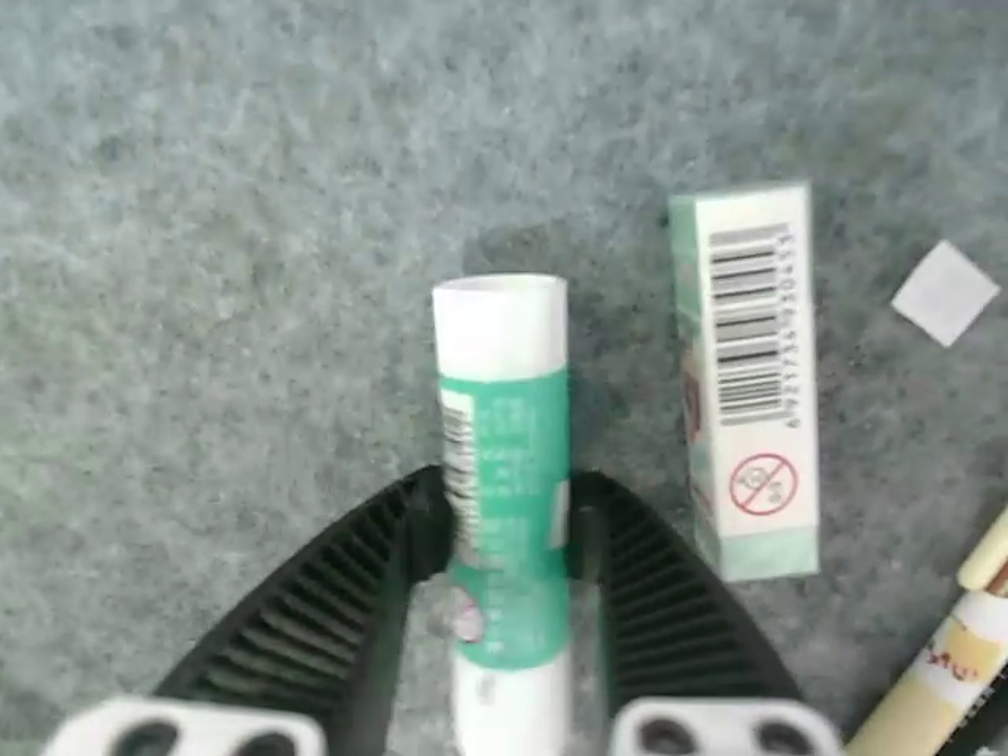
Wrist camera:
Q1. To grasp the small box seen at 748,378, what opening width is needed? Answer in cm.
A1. 1.9

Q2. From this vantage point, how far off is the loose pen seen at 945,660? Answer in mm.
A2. 124

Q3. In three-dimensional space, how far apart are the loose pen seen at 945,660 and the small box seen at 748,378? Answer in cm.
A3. 6.8

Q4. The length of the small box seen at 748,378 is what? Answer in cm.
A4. 5.9

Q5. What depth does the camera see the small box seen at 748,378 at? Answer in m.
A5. 0.102

